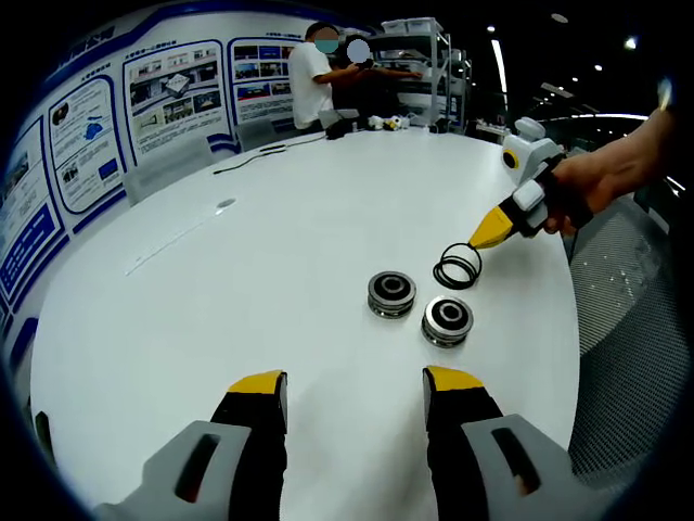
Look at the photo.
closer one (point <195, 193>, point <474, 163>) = Point <195, 193>.
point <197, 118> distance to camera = 136 cm.
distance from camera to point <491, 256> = 25 cm.
